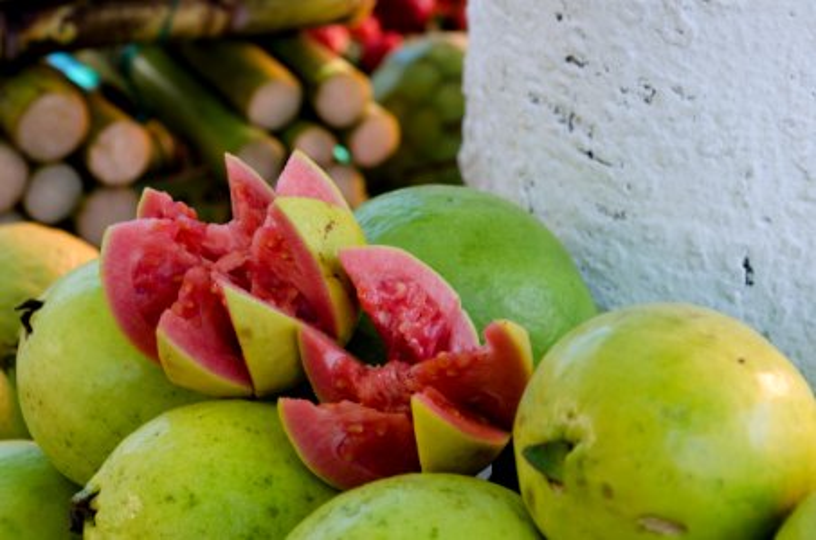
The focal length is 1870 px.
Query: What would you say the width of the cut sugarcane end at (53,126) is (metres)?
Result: 0.040m
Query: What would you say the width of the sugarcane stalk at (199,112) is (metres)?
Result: 0.030m
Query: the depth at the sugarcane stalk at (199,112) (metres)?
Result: 1.048m
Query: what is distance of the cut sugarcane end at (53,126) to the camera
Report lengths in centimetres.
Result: 96.2cm
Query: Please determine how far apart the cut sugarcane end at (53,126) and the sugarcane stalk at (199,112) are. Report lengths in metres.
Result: 0.109m
